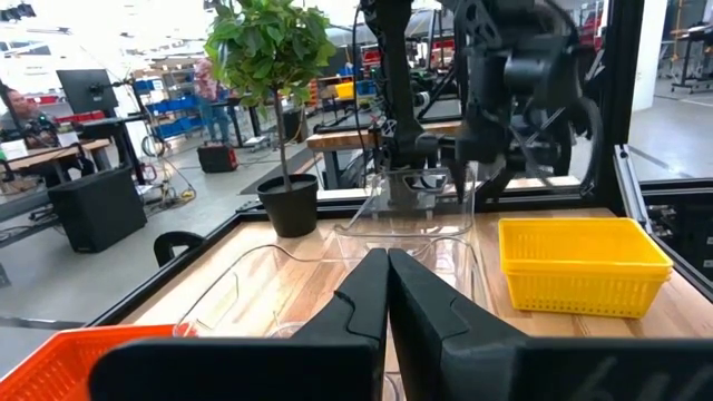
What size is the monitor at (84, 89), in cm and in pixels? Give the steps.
Physical span ≈ 51.9 cm
Opposite edges: (65, 92), (110, 86)
Span in the image = √((110 - 65)² + (92 - 86)²) = 45 px
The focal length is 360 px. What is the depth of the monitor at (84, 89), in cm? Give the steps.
Depth = focal length · physical span / span in the image = 360 · 51.9 / 45 = 415.2 cm
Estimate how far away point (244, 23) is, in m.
0.55
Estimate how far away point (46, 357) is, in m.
0.37
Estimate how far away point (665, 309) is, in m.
0.40
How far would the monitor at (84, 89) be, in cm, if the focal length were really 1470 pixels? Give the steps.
Depth = focal length · physical span / span in the image = 1470 · 51.9 / 45 = 1695.4 cm
